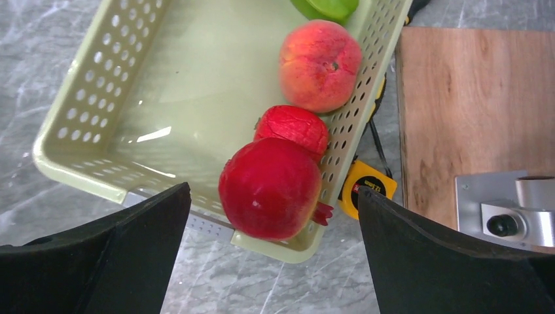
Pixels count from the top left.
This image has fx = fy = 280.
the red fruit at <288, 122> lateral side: right
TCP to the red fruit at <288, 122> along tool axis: 3.6 in
